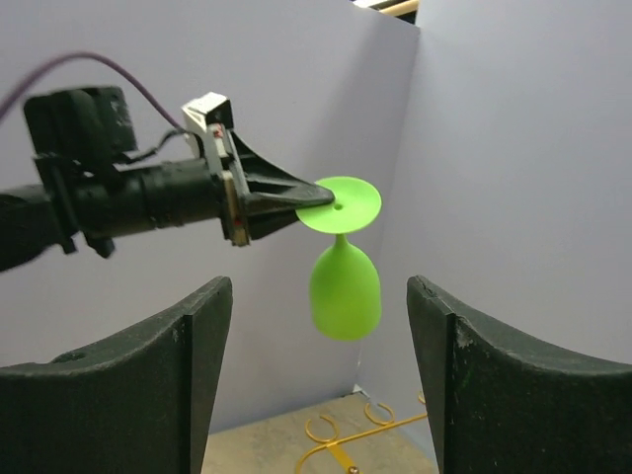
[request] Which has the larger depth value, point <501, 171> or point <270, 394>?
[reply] Point <270, 394>.
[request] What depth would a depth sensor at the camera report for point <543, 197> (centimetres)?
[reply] Approximately 66.7 cm.
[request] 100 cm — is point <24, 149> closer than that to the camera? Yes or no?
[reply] Yes.
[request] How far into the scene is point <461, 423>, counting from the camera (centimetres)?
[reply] Approximately 9.2 cm.
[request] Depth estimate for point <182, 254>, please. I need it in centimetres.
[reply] Approximately 73.4 cm.
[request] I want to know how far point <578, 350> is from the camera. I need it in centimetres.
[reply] Approximately 62.8 cm.
